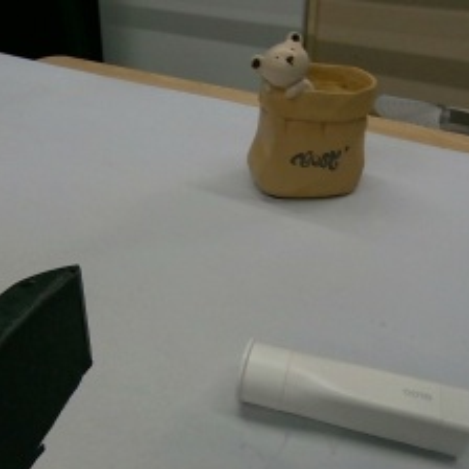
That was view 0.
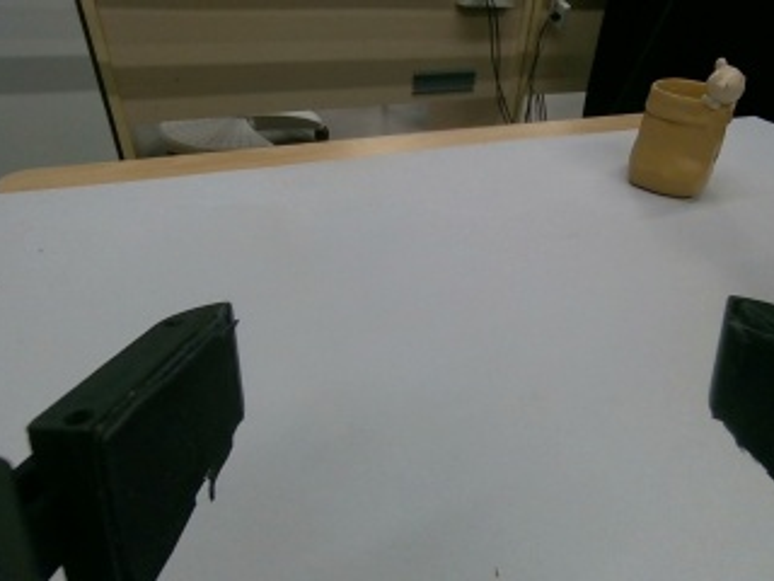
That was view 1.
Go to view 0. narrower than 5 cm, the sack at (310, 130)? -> Nope.
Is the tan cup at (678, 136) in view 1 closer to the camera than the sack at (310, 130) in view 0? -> Nope.
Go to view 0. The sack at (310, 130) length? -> 10.0 cm.
